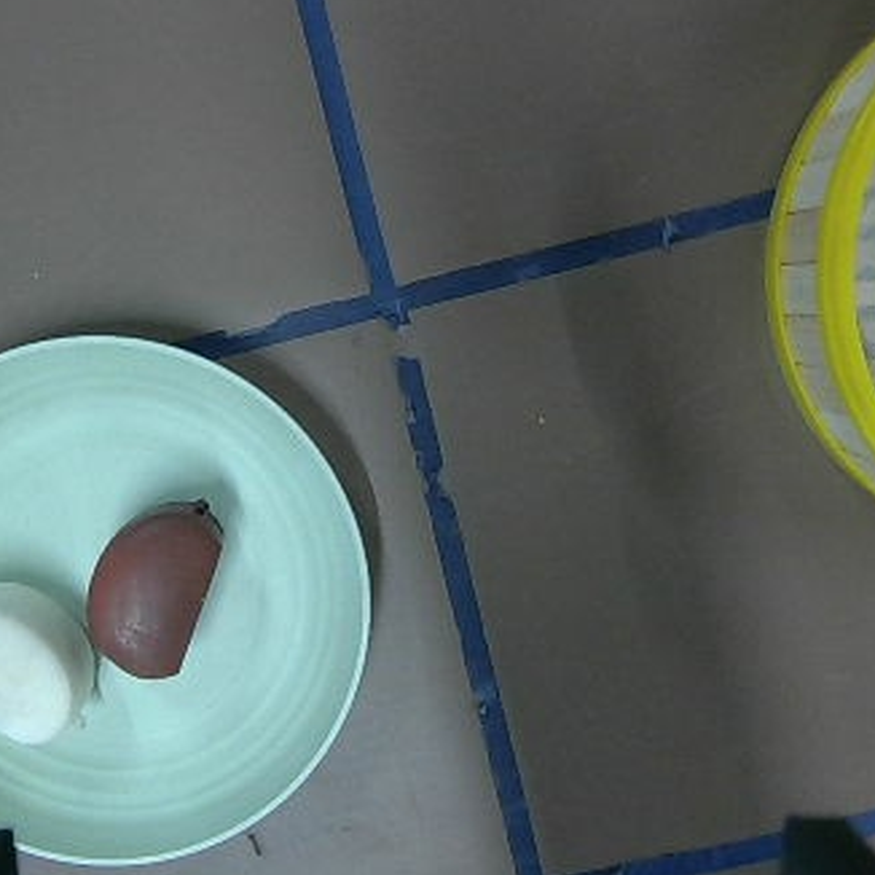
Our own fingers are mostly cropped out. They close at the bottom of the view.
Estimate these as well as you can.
Query: The brown bun at (x=157, y=589) — how far ahead of the fingertips along the approach axis?
Result: 284 mm or so.
Query: The white bun at (x=9, y=664) — how far ahead of the fingertips along the approach axis?
Result: 289 mm or so.
Query: Which way is the white bun at (x=9, y=664), left or right of the gripper jaws?
Result: Should be left.
Query: Where's the brown bun at (x=157, y=589) relative to the claw, left or right?
Result: Hmm, left.
